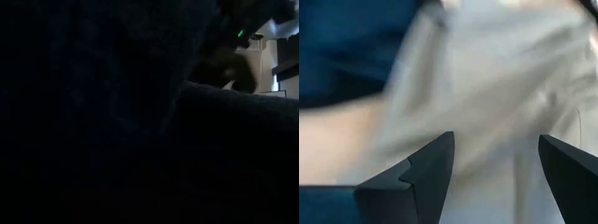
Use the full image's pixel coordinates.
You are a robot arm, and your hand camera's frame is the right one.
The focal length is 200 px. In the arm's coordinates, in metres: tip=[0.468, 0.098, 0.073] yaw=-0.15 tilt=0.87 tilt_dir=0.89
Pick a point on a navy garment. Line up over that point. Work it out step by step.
Navy garment: pixel (332, 43)
Spot straight below the gripper: (443, 161)
Offset right in the picture ~ -0.090 m
Offset up in the picture ~ 0.064 m
Picture right, in the arm's axes = (cos(yaw), sin(yaw)) = (cos(-0.15), sin(-0.15)) = (0.989, -0.149)
Picture up, in the arm's axes = (-sin(yaw), cos(yaw)) = (0.149, 0.989)
Move = offset right * picture right + offset up * picture up = -0.090 * (0.989, -0.149) + 0.064 * (0.149, 0.989) = (-0.079, 0.077) m
New position = tip + move = (0.468, 0.098) + (-0.079, 0.077) = (0.389, 0.175) m
Distance to move = sqrt((-0.079)**2 + 0.077**2) = 0.110 m
Lined up before the move (within 0.02 m)? 0.110 >= 0.02, so no
